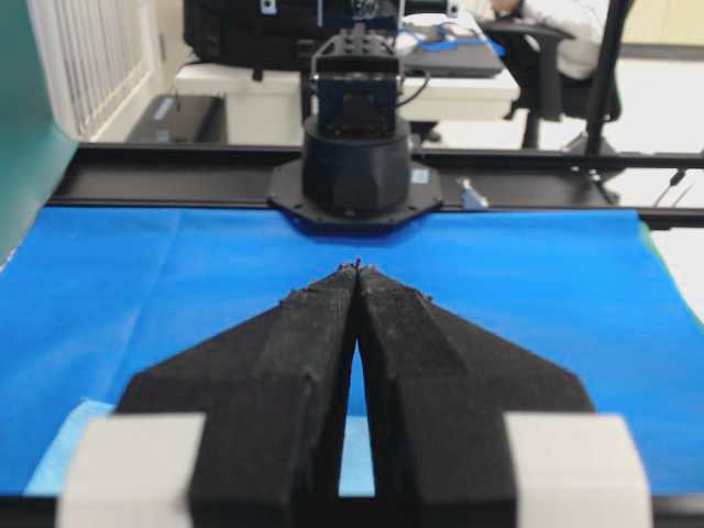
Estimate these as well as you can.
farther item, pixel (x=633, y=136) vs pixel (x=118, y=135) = pixel (x=633, y=136)
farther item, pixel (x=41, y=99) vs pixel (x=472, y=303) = pixel (x=41, y=99)
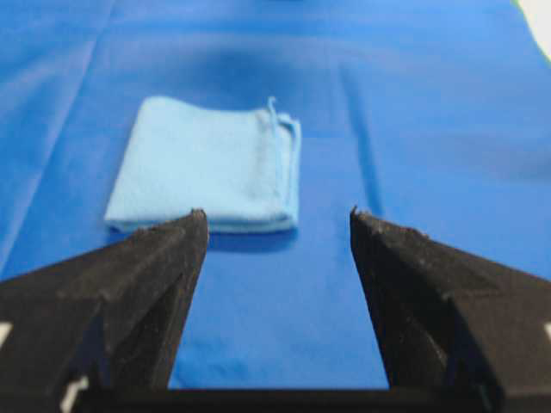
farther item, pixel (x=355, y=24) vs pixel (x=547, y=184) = pixel (x=355, y=24)
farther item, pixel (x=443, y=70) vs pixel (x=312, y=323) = pixel (x=443, y=70)
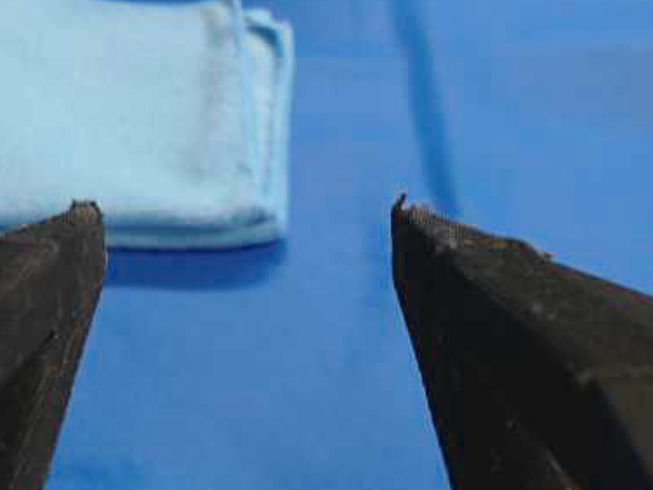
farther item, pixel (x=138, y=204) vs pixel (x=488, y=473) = pixel (x=138, y=204)
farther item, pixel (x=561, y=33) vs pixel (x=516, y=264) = pixel (x=561, y=33)
